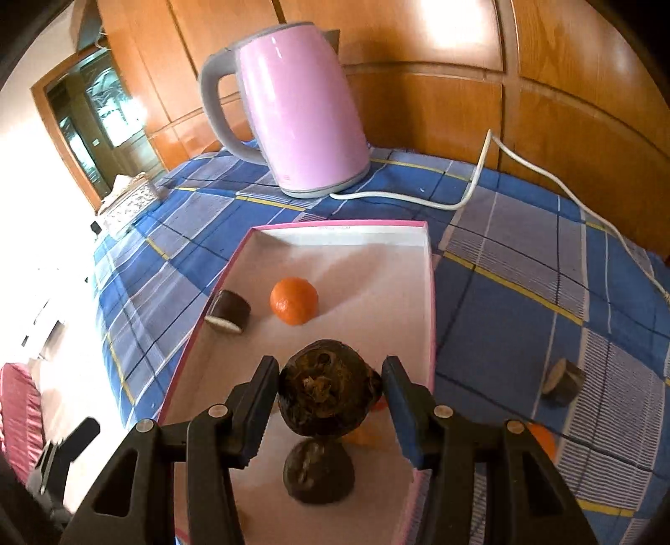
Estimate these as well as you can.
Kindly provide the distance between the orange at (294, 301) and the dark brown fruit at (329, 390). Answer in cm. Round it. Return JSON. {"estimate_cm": 10}
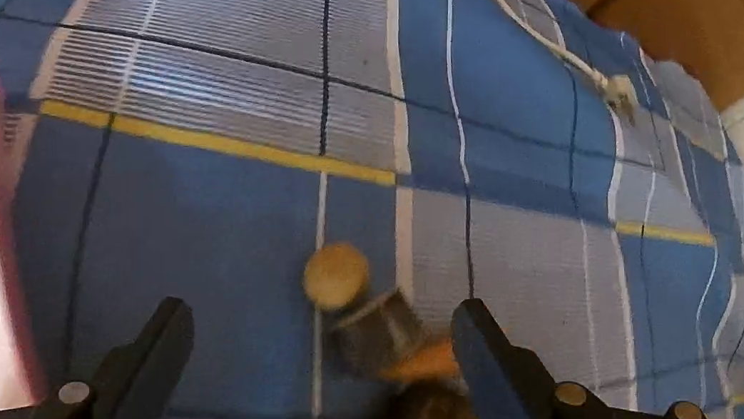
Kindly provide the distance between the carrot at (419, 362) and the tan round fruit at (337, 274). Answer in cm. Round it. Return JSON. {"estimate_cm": 5}
